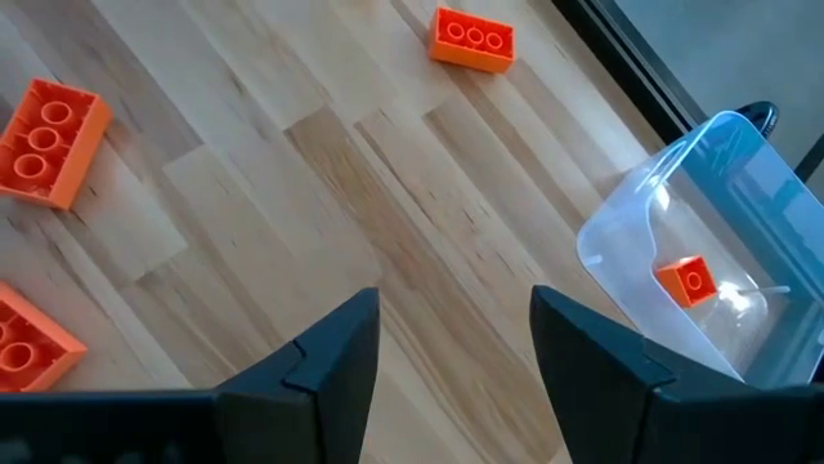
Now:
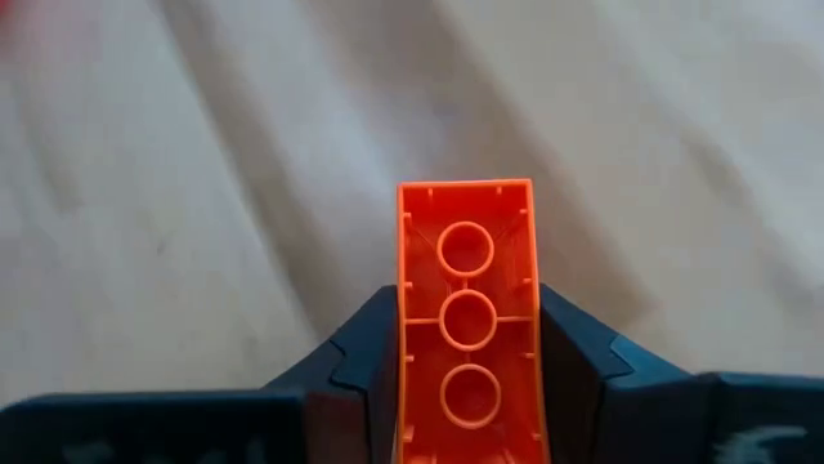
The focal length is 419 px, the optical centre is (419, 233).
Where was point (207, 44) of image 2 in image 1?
out of view
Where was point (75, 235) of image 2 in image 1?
out of view
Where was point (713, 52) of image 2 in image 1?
[241, 29]
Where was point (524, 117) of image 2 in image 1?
[143, 55]
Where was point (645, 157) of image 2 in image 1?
[205, 75]
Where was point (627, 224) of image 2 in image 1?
[195, 104]
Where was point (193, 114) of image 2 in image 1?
out of view
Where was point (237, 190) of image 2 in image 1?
out of view
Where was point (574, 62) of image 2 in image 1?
[171, 30]
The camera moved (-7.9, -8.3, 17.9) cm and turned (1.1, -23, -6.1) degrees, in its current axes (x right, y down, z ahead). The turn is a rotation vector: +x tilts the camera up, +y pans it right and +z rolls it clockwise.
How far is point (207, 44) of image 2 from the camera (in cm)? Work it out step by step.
In image 1: out of view, so can't triangulate
Depth by eye: about 14.6 cm
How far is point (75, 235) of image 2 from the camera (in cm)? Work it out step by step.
In image 1: out of view, so can't triangulate
Depth by eye: about 13.2 cm
